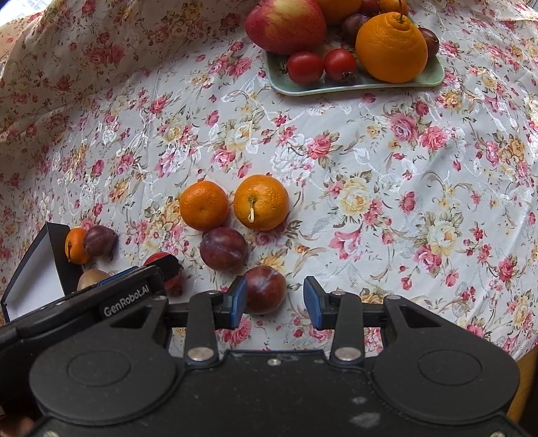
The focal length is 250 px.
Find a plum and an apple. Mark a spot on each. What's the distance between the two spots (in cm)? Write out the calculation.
Plum: at (223, 248), depth ~ 17.9 cm
Apple: at (281, 26), depth ~ 16.3 cm
Difference in the image plane ~ 18.7 cm
Depth difference = 17.9 - 16.3 = 1.6 cm
Straight-line distance = sqrt(difference in the image plane**2 + depth difference**2) = sqrt(18.7**2 + 1.6**2) = 18.8 cm
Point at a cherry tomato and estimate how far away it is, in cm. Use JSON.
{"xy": [305, 66], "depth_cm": 18.8}
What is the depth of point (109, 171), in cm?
24.4
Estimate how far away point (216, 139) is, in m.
0.222
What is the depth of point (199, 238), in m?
0.213
